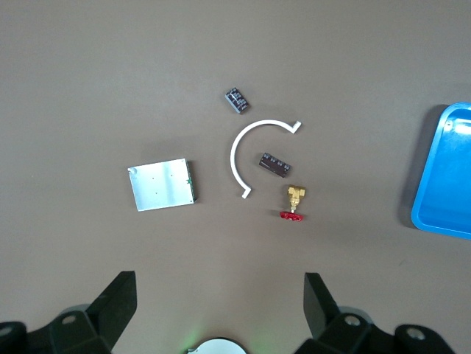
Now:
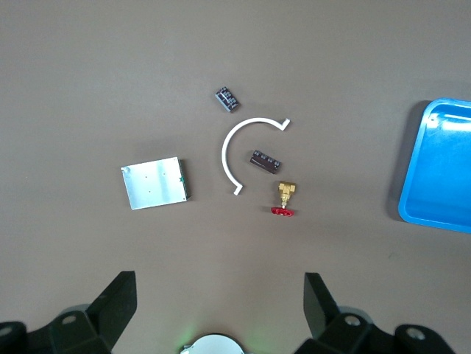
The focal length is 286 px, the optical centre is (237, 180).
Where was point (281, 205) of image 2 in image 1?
[290, 209]
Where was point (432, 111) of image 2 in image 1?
[449, 116]
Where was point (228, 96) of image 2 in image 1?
[238, 98]
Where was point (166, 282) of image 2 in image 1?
[171, 285]
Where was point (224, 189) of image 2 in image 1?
[232, 191]
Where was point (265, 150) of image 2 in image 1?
[275, 153]
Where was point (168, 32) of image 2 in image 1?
[178, 30]
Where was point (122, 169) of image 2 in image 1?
[129, 170]
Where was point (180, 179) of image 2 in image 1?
[188, 181]
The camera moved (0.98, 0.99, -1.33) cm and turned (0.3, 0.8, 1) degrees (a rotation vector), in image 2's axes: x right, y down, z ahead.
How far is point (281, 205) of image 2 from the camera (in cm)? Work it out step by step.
In image 1: (290, 209)
Lens distortion: small
With the camera's turn undone = (290, 209) rotated by (-0.3, -0.8, -1) degrees = (286, 210)
Disparity in x = 286 - 281 = 5 px, too small to triangulate
Depth by eye ≈ 65.5 cm
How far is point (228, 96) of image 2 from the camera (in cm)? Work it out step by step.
In image 1: (238, 98)
Lens distortion: small
With the camera's turn undone = (238, 98) rotated by (-0.3, -0.8, -1) degrees = (233, 100)
Disparity in x = 233 - 228 = 5 px, too small to triangulate
Depth by eye ≈ 60.3 cm
